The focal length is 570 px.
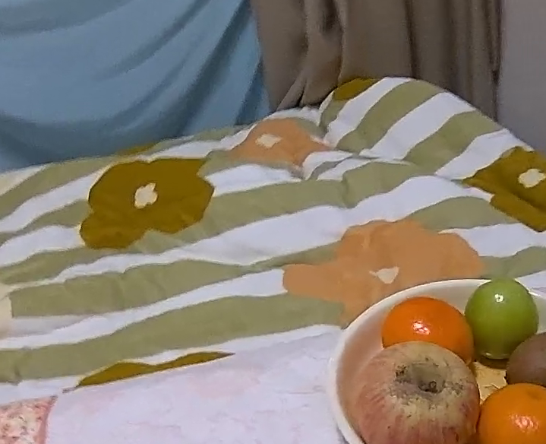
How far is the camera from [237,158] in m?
1.052

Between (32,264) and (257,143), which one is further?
(257,143)

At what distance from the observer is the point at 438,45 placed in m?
1.446

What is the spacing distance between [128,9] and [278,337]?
1.085 meters

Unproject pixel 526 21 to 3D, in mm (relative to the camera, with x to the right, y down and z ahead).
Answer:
(615, -531, 1266)

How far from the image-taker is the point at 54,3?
134.8 cm

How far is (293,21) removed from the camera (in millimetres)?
1292

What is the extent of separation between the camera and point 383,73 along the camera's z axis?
4.450 feet

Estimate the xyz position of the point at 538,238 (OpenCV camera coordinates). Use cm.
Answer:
(40.7, 1.2, 80.9)

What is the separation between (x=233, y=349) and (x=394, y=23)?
0.965 meters

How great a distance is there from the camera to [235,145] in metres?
1.236

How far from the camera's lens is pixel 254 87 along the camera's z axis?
5.190 ft

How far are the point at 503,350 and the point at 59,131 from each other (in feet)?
4.584

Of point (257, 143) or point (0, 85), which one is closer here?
point (257, 143)

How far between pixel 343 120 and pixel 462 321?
3.141 ft

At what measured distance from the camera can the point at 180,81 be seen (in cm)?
152.7

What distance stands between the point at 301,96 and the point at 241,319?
80.0 cm

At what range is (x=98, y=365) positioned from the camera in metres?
0.722

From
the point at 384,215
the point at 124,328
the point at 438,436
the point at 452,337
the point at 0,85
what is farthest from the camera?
the point at 0,85

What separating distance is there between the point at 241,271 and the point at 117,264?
213 mm

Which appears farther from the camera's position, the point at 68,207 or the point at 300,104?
the point at 300,104

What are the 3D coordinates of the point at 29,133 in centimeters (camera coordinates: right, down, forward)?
(-66.7, -26.9, 146.8)

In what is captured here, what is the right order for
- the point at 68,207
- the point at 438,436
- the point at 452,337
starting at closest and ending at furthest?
the point at 438,436 < the point at 452,337 < the point at 68,207
